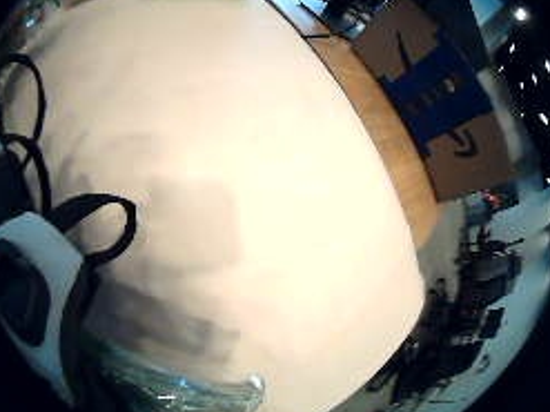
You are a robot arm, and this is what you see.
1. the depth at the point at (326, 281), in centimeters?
about 8.5 cm
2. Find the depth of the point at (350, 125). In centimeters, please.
about 11.3 cm
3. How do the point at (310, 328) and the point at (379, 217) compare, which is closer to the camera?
the point at (310, 328)
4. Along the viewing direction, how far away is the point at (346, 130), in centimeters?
about 11.0 cm
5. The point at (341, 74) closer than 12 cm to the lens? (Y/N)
N
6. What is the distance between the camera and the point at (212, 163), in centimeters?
about 7.3 cm
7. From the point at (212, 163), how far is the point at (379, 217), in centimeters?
about 10.9 cm
